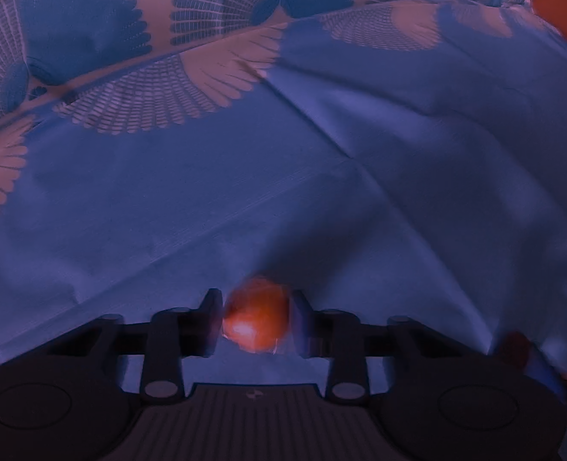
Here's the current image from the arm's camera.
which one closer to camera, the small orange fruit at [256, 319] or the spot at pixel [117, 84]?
the small orange fruit at [256, 319]
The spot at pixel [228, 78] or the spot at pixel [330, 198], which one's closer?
the spot at pixel [330, 198]
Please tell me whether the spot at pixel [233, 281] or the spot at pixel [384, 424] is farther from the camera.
the spot at pixel [233, 281]
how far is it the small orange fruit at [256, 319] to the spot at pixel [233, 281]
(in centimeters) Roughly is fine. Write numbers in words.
six centimetres
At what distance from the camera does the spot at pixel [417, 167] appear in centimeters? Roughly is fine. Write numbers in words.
twenty-three centimetres
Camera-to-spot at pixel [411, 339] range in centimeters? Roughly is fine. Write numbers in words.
eight centimetres
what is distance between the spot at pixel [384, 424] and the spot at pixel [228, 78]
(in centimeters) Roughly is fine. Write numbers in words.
thirty centimetres
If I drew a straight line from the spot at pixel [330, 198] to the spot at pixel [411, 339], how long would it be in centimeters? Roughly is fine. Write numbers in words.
fourteen centimetres
